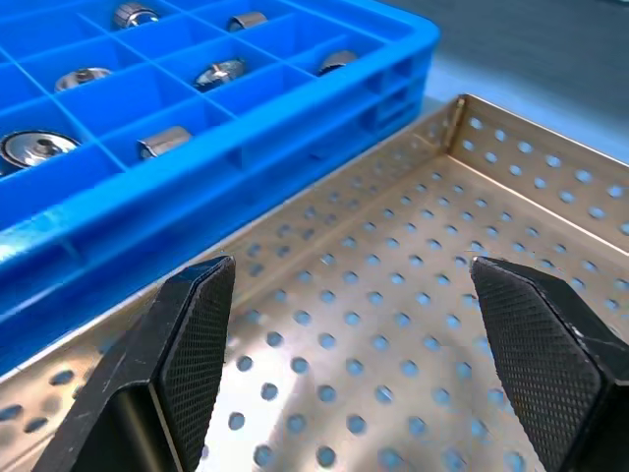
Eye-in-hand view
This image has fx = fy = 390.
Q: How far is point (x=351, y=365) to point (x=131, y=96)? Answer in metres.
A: approx. 0.180 m
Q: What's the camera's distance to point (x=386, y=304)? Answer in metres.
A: approx. 0.169 m
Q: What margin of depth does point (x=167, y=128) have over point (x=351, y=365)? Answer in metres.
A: approx. 0.033 m
